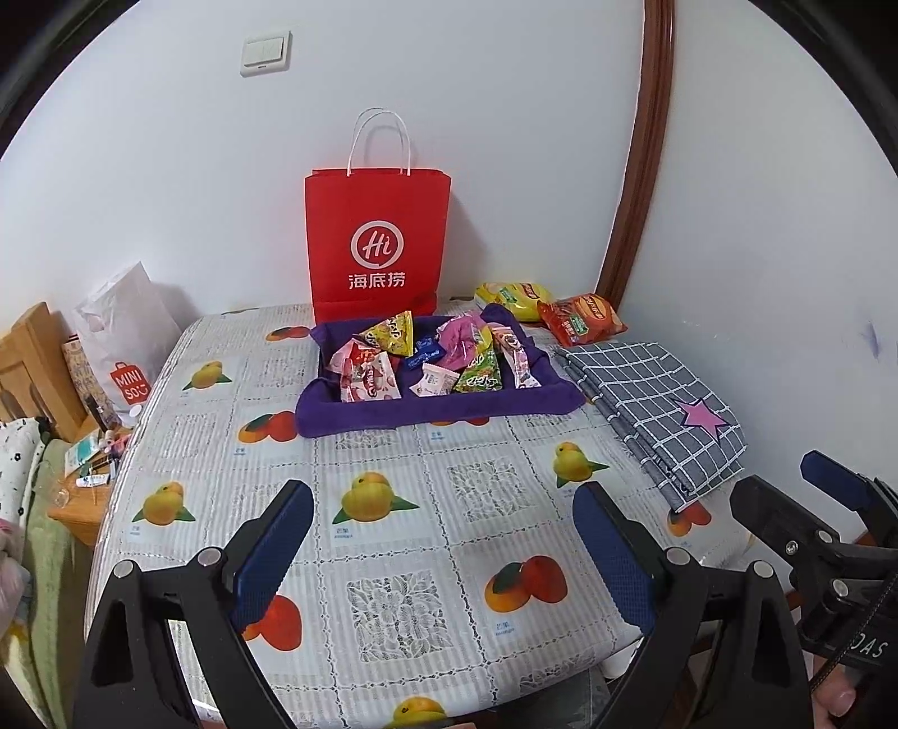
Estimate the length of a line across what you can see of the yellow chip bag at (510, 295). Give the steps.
Physical size ≈ 12.1 cm
Edges: (481, 285), (537, 305)
Size in the image = sqrt((537 - 481)^2 + (305 - 285)^2) = 59 px
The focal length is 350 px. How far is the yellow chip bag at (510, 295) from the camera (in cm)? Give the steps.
Distance from the camera = focal length * physical size / size in the image = 350 * 12.1 / 59 = 71.8 cm
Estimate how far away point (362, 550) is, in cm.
28.7
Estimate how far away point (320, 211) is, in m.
0.445
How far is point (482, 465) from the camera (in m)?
0.385
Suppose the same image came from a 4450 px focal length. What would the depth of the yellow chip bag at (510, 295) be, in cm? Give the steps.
Distance from the camera = focal length * physical size / size in the image = 4450 * 12.1 / 59 = 912.6 cm
